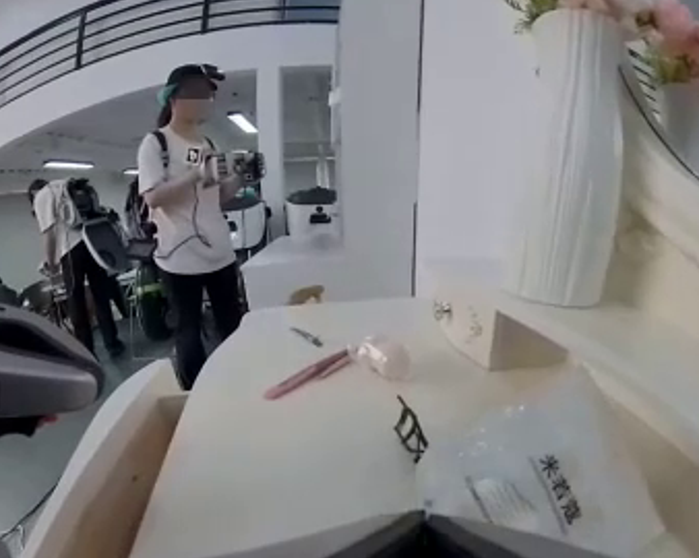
lens-to-spot at pixel 621,118 distance (cm): 18.6
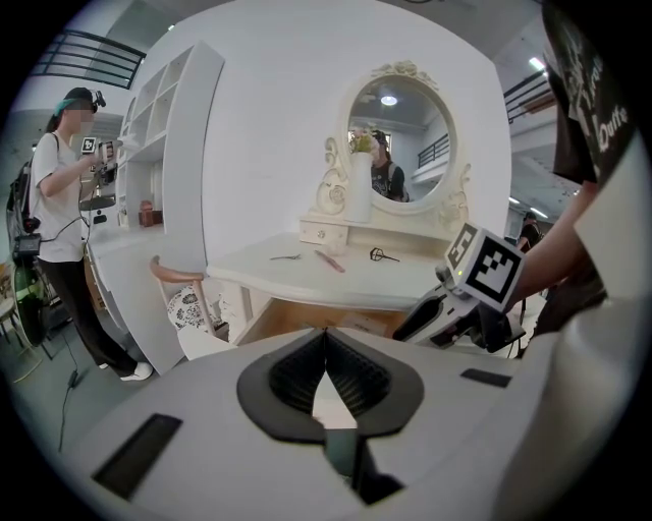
lens-to-spot at pixel 416,332 distance (cm): 16.9
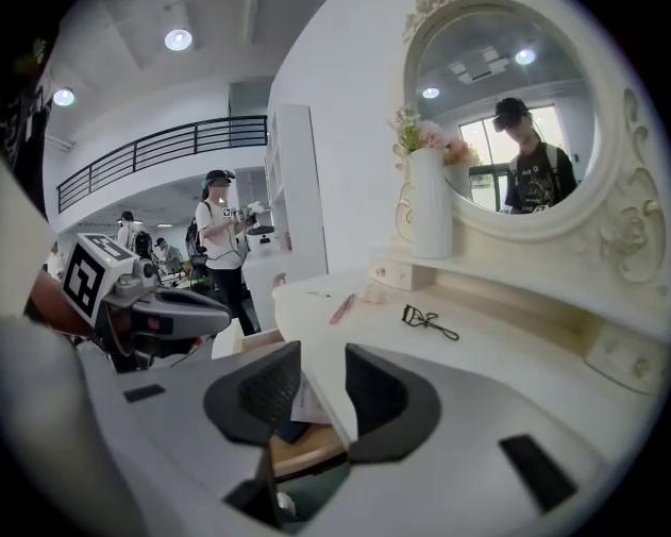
lens-to-spot at pixel 355,135 distance (cm): 58.5
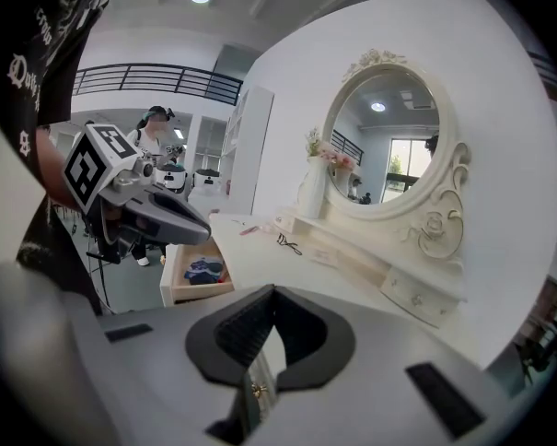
lens-to-spot at pixel 388,236 distance (cm): 35.2
